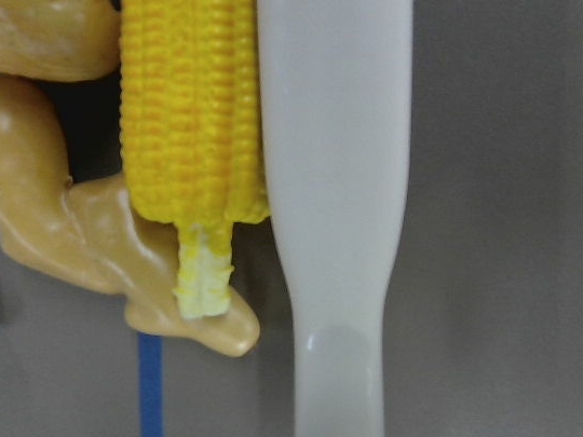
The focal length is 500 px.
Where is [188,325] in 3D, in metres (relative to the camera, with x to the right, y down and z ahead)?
(-0.034, 0.035, 0.164)

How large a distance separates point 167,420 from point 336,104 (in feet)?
0.506

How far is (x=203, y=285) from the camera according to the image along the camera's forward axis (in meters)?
0.153

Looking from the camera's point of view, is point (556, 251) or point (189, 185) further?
point (556, 251)

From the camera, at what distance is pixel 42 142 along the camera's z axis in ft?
0.534

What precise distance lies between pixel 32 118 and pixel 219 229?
0.245 ft

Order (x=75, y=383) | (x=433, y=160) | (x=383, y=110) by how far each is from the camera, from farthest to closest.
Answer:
(x=75, y=383) → (x=433, y=160) → (x=383, y=110)

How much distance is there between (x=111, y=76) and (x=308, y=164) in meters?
0.104

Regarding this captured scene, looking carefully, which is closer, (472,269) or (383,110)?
(383,110)

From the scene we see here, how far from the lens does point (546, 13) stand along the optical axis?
6.32 inches

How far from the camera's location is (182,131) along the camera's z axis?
133mm

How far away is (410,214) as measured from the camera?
0.581ft

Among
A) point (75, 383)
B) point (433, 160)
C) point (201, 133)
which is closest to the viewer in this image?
point (201, 133)

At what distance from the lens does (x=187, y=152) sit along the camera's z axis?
13.3 cm

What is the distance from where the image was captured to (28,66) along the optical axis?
5.83 inches

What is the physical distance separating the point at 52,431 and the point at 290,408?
10.4 centimetres

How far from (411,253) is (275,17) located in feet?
0.327

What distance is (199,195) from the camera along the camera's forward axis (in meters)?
0.135

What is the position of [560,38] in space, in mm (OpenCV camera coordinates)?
(87, -58, 161)

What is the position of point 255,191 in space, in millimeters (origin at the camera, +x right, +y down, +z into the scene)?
(-10, -7, 137)

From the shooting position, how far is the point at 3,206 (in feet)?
0.526

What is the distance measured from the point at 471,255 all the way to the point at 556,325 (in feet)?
0.130
